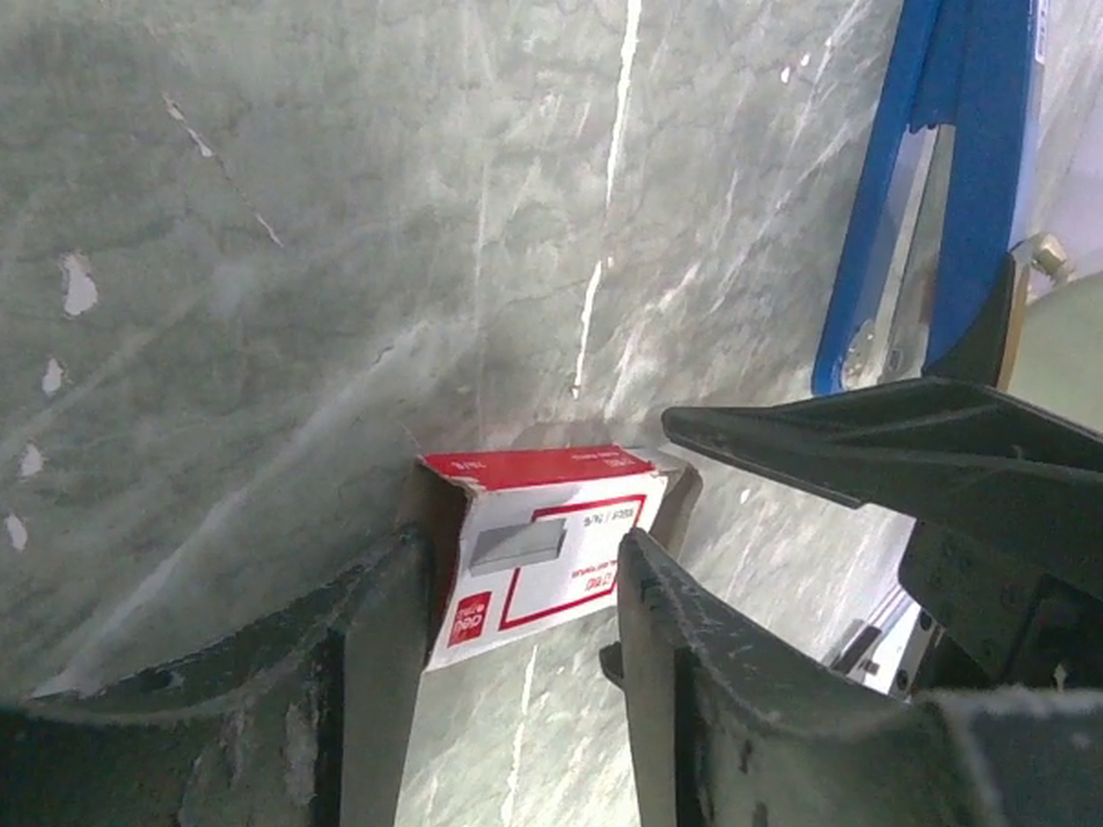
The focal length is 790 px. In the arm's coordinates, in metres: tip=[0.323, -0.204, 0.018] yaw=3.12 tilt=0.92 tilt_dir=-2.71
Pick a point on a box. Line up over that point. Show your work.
Box: pixel (546, 548)
Spot straight below the gripper: (512, 531)
Gap right in the image ≈ 0.010 m
Gap up in the image ≈ -0.010 m
Image right, in the arm's axes = (cos(yaw), sin(yaw)) = (cos(3.12), sin(3.12)) = (-1.000, 0.022)
Image up, in the arm's axes = (-sin(yaw), cos(yaw)) = (-0.022, -1.000)
Move = gap right × image right + gap up × image up = 0.010 × (-1.000, 0.022) + (-0.010) × (-0.022, -1.000) = (-0.010, 0.010) m
Target = tip + move = (0.323, -0.204) + (-0.010, 0.010) = (0.313, -0.194) m
Length of the move = √((-0.010)² + 0.010²) = 0.014 m
Lined up already (within 0.02 m)? 0.014 < 0.02, so yes
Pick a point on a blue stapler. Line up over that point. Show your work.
Blue stapler: pixel (948, 183)
Spot straight below the gripper: (512, 531)
Gap right in the image ≈ 0.193 m
Gap up in the image ≈ 0.036 m
Image right, in the arm's axes = (cos(yaw), sin(yaw)) = (cos(3.12), sin(3.12)) = (-1.000, 0.022)
Image up, in the arm's axes = (-sin(yaw), cos(yaw)) = (-0.022, -1.000)
Move = gap right × image right + gap up × image up = 0.193 × (-1.000, 0.022) + 0.036 × (-0.022, -1.000) = (-0.194, -0.032) m
Target = tip + move = (0.323, -0.204) + (-0.194, -0.032) = (0.129, -0.236) m
Length of the move = √((-0.194)² + (-0.032)²) = 0.197 m
Lined up already (within 0.02 m)? 0.197 ≥ 0.02, so no
